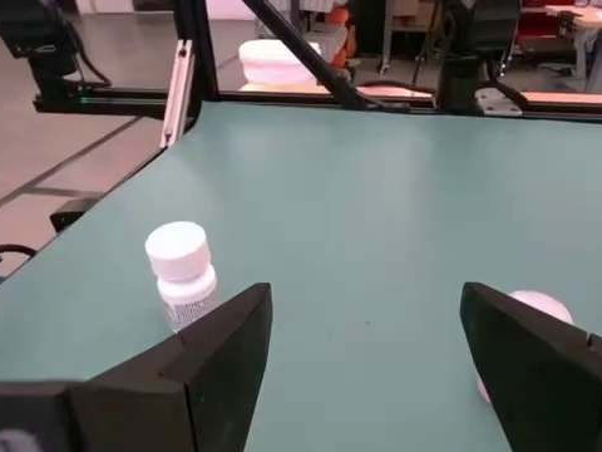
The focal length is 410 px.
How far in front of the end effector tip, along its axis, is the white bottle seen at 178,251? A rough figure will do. About 11 cm.
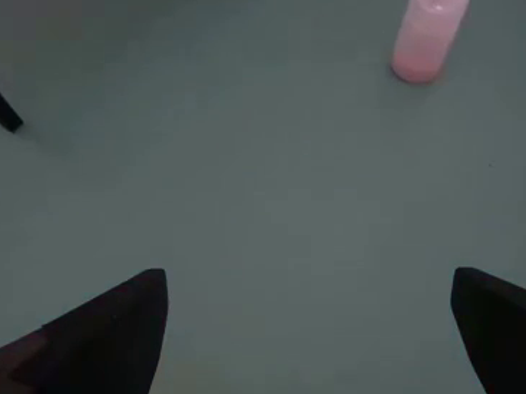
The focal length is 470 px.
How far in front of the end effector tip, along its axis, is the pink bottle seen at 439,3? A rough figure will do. About 19 cm.
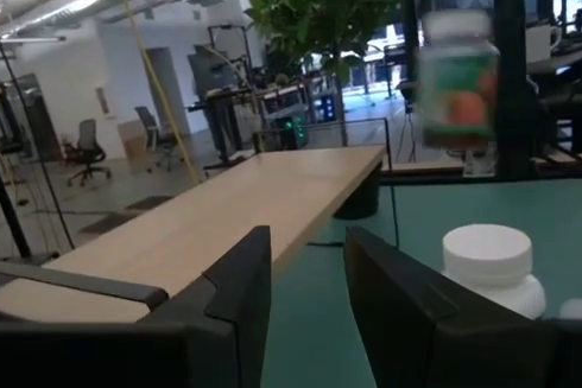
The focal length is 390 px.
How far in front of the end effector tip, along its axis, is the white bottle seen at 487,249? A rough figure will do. About 11 cm.
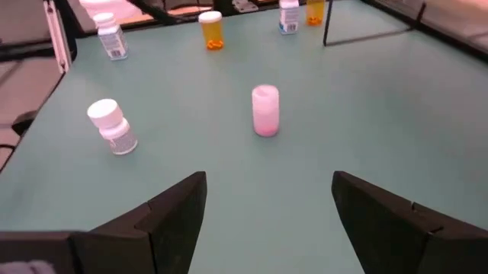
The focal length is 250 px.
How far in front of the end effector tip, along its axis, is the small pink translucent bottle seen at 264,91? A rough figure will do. About 20 cm.
